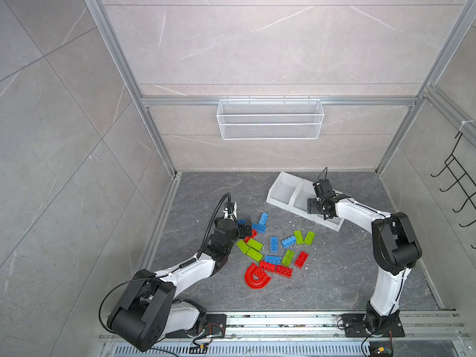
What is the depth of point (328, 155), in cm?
118.4
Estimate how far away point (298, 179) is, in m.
1.105
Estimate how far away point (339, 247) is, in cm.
94.3
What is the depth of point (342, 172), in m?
1.241
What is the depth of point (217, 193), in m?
1.134
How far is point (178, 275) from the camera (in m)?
0.500
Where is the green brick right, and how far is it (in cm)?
(286, 260), 88.2 cm
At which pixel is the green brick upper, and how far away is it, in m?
(256, 245), 0.929 m
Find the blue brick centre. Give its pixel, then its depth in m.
(274, 243), 0.929 m
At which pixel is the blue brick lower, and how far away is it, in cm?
(275, 260), 88.6 cm
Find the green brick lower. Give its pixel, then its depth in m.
(254, 254), 0.905 m
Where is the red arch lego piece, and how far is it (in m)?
(264, 278), 0.848 m
